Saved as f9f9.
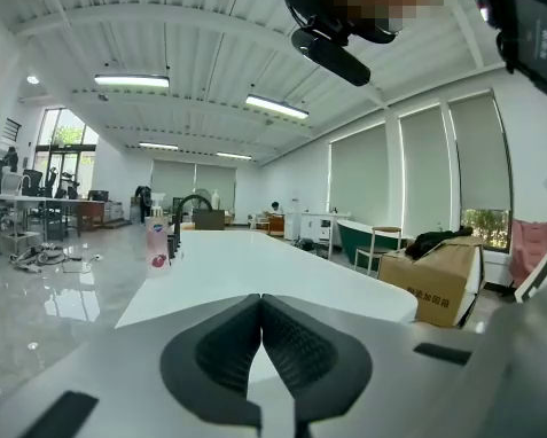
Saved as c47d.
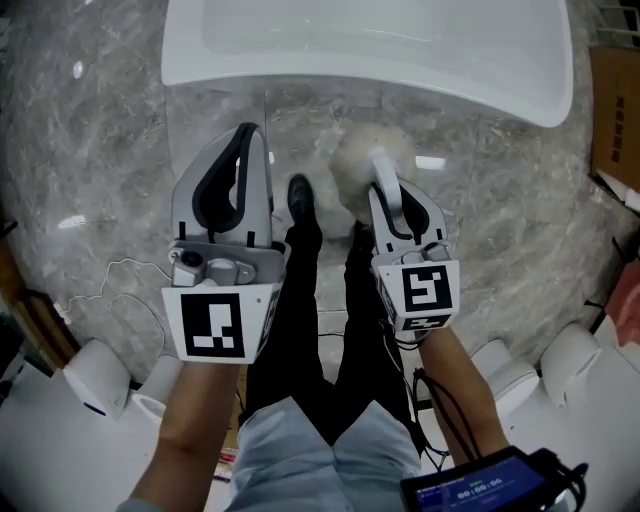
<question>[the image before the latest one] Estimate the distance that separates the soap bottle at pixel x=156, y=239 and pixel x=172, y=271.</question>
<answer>0.17 meters</answer>
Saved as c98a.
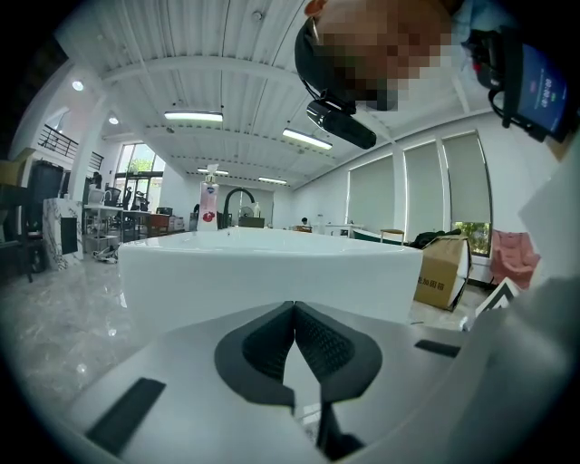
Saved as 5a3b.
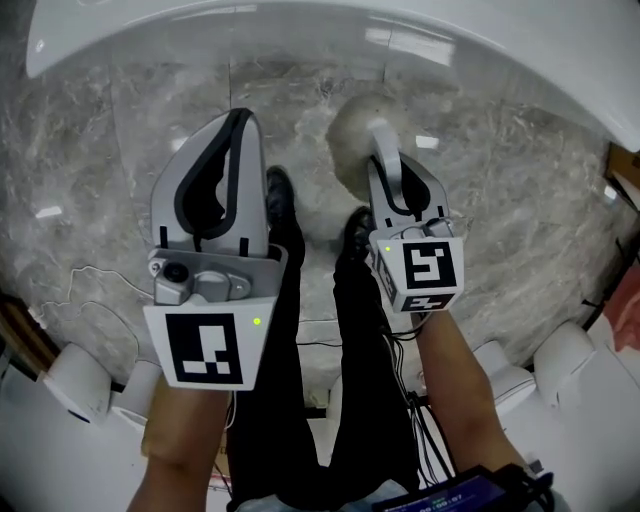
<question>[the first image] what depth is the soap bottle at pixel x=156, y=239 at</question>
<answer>0.44 meters</answer>
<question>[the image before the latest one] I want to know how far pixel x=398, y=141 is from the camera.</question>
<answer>2.28 meters</answer>
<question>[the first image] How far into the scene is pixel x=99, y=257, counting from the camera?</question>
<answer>1.68 meters</answer>
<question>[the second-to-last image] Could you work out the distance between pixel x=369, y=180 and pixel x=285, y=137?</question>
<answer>2.47 meters</answer>
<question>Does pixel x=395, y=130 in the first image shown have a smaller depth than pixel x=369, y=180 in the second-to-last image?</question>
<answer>yes</answer>
